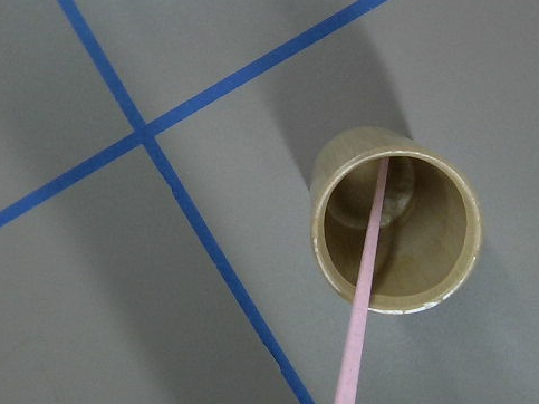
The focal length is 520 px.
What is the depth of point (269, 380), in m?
0.392
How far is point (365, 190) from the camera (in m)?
0.361
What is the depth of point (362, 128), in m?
0.352
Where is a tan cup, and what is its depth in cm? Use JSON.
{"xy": [430, 224], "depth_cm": 30.5}
